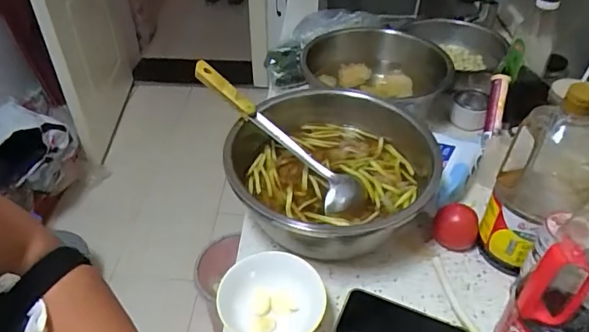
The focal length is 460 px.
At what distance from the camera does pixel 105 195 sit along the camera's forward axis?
2.230 meters

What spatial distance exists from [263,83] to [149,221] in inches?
34.56

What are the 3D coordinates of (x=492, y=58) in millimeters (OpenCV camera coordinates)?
(450, -245, 1046)

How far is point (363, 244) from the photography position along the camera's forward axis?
604mm

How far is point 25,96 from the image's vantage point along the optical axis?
1.724m

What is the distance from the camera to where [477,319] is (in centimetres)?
58.8

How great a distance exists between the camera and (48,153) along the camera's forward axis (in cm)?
150.8

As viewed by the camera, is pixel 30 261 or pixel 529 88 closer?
pixel 30 261

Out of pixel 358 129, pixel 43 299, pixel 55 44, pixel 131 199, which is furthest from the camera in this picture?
pixel 131 199

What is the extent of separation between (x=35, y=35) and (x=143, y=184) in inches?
34.20

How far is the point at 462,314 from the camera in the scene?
1.904 feet

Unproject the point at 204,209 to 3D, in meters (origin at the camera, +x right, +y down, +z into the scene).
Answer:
(-0.436, 0.210, 2.234)

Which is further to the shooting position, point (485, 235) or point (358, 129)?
point (358, 129)

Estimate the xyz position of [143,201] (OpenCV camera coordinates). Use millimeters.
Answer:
(-737, 170, 2249)

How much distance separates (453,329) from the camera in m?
0.561

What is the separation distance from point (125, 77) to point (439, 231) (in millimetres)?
2110

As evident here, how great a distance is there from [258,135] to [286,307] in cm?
29.0

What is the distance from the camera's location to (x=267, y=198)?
65.0cm

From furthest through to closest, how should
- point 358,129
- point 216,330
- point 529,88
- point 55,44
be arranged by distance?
point 55,44 > point 216,330 > point 529,88 > point 358,129

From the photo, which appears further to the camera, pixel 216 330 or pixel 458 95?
pixel 216 330

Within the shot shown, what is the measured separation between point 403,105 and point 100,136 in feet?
5.502

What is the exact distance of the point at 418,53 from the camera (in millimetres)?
915

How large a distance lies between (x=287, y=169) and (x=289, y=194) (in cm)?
5.9
